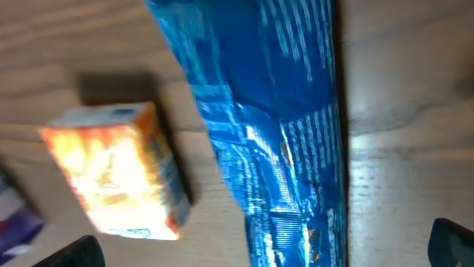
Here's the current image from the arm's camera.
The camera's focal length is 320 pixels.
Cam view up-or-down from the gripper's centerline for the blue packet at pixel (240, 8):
Up.
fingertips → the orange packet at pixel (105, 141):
9.2 centimeters.
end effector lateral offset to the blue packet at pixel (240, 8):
Left 0.5 centimeters.
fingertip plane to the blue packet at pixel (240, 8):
3.1 centimeters.
